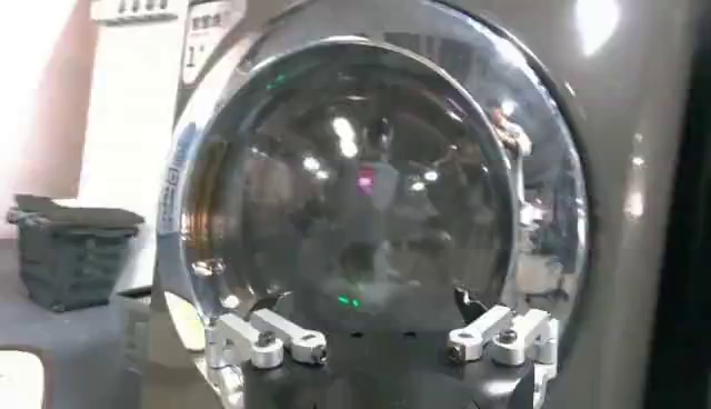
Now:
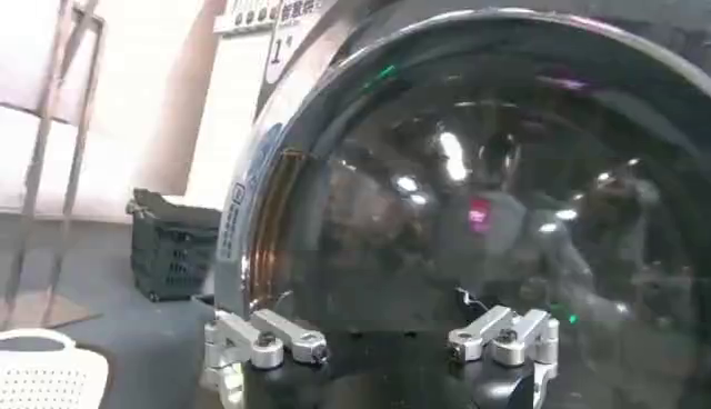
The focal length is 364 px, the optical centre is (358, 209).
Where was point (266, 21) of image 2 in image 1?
[156, 11]
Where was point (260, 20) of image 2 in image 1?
[148, 9]
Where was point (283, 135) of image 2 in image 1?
[206, 130]
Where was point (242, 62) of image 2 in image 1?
[132, 52]
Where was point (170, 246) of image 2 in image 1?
[72, 250]
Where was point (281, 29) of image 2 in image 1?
[193, 37]
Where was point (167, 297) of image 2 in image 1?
[73, 305]
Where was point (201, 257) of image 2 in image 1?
[109, 258]
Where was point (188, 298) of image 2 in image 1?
[102, 300]
